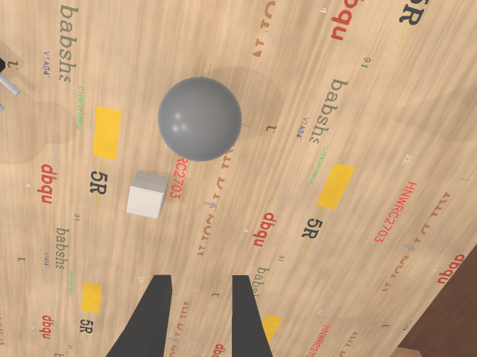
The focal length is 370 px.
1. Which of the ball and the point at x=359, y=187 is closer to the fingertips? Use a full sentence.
Of the point at x=359, y=187 and the ball, the manipulator's fingertips sit nearer to the ball.
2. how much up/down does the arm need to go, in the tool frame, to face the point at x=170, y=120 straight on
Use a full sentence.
In the gripper's frame, the point at x=170, y=120 sits relative to its pointing line, up or down, at 1.5 centimetres up.
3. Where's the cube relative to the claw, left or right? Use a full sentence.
In this image, the cube sits on the gripper's left.
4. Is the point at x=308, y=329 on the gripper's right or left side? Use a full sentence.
The point at x=308, y=329 lies to the gripper's right.
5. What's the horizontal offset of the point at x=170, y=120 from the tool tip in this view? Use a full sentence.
Lining my fingers up with the point at x=170, y=120 takes a sideways move of 2.7 centimetres left.
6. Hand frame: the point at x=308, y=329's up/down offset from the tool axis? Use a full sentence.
The gripper's vertical error to the point at x=308, y=329, expressed in its own frame, is 25.0 centimetres down.
